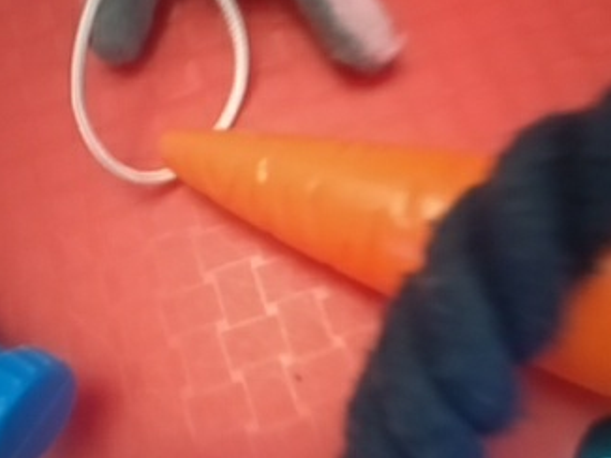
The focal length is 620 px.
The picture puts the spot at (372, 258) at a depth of 8.1 cm.
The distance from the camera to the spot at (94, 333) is 10.3 cm.
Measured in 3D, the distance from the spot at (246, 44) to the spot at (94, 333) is 5.7 cm.
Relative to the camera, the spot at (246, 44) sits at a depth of 11.3 cm.
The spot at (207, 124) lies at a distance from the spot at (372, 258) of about 4.6 cm.
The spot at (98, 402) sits 10.0 cm from the camera.
